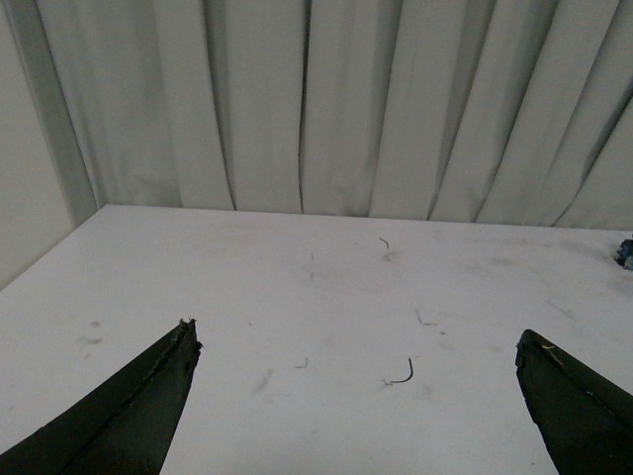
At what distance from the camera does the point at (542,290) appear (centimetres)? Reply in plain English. Along the camera's viewing axis, the point at (542,290) is 55.3cm out.
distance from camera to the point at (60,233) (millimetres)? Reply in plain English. The point at (60,233) lies at roughly 615mm from the camera.
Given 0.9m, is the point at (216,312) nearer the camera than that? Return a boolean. True
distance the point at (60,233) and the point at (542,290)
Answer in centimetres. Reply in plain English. The point at (542,290) lies at a distance from the point at (60,233) of about 72.9cm.
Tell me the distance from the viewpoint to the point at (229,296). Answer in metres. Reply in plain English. Along the camera's viewing axis, the point at (229,296) is 0.514m out.
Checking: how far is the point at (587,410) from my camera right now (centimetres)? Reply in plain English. Measured from the camera, the point at (587,410) is 7.7cm away.
